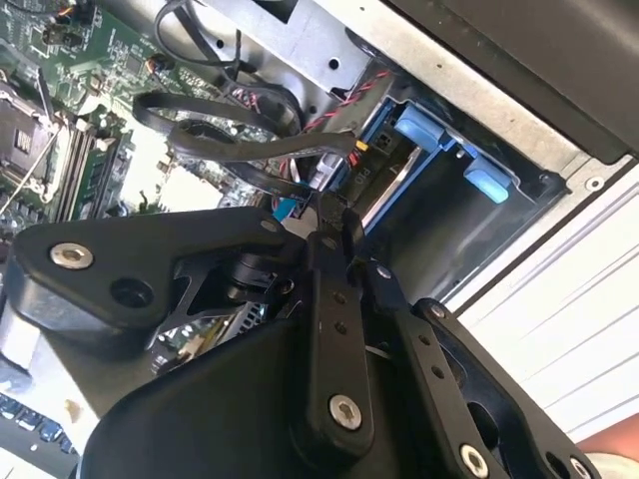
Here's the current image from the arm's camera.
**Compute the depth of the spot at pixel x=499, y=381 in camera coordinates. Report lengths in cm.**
9.4 cm

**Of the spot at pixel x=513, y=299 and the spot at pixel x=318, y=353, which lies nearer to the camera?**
The spot at pixel x=318, y=353

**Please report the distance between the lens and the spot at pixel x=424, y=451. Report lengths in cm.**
6.8 cm

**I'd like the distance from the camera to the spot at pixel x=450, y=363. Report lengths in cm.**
10.4 cm

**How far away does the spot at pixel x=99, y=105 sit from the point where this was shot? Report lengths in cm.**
31.3 cm

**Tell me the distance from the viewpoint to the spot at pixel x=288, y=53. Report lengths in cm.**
19.0 cm

